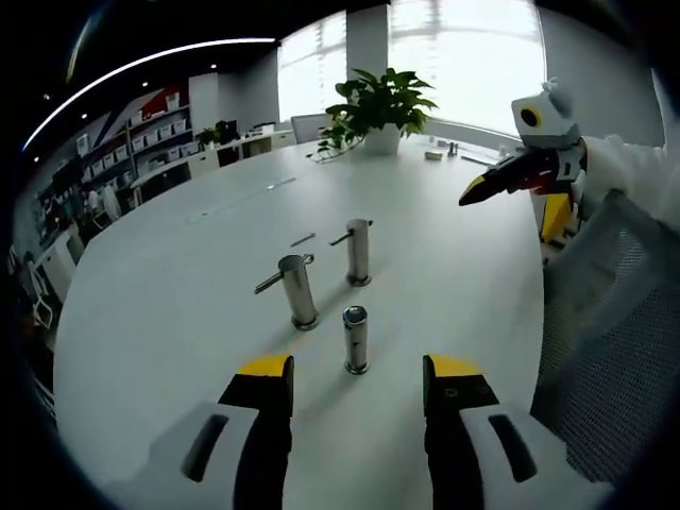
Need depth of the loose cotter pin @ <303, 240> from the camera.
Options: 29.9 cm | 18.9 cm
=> 29.9 cm
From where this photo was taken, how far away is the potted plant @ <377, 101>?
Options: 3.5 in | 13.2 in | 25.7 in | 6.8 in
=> 25.7 in
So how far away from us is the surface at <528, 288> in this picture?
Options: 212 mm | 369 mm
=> 212 mm
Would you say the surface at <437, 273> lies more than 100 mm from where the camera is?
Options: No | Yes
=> Yes
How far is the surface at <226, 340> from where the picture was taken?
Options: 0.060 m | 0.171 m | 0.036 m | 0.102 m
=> 0.171 m
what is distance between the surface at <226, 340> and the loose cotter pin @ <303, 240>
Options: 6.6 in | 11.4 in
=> 6.6 in
